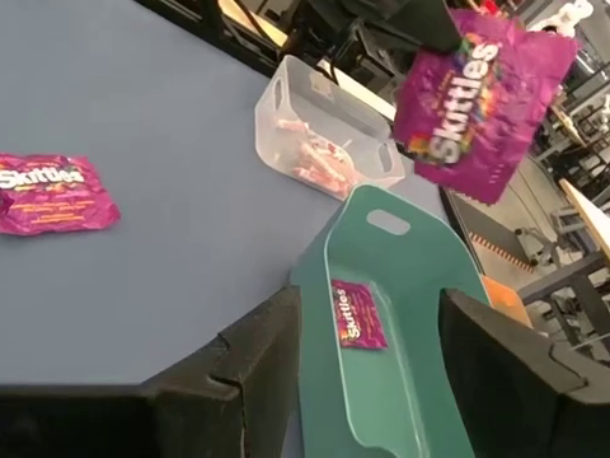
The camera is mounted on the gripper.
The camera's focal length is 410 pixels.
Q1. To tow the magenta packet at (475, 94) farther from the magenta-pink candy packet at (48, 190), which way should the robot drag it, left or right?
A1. right

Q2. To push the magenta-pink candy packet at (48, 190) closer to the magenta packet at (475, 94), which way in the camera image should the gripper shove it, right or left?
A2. right

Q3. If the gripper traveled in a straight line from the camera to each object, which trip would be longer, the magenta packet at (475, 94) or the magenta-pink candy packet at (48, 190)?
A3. the magenta-pink candy packet

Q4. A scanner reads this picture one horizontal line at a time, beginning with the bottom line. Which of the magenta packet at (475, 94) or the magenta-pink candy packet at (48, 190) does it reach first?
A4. the magenta-pink candy packet

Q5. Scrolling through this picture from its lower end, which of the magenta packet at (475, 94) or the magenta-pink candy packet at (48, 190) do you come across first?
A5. the magenta-pink candy packet

